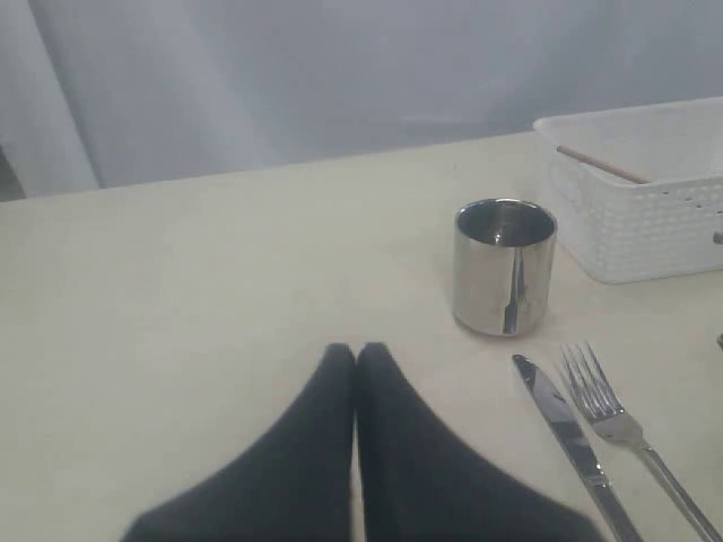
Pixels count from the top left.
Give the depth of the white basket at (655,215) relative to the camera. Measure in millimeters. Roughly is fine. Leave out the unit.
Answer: 396
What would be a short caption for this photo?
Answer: Cutlery, metal cup and basket on table
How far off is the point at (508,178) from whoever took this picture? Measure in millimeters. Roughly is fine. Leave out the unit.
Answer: 619
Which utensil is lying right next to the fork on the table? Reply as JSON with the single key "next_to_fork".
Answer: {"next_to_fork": "knife"}
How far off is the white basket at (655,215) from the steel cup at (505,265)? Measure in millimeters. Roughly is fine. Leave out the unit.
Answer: 125
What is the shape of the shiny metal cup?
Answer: Cylindrical, with an open round top
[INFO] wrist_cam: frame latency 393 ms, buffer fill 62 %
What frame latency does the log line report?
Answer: 393 ms
